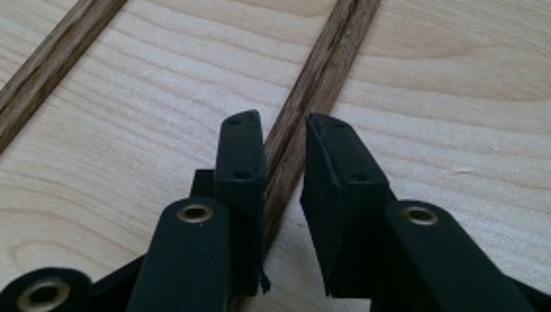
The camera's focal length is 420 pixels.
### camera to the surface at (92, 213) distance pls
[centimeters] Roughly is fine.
12 centimeters.

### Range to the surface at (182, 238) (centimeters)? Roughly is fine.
6 centimeters.

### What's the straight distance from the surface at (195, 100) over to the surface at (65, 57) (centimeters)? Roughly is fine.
5 centimeters.

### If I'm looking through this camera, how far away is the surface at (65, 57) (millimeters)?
145 millimeters.

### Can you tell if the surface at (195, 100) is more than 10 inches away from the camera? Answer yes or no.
No.

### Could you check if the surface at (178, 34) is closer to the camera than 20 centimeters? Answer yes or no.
Yes.

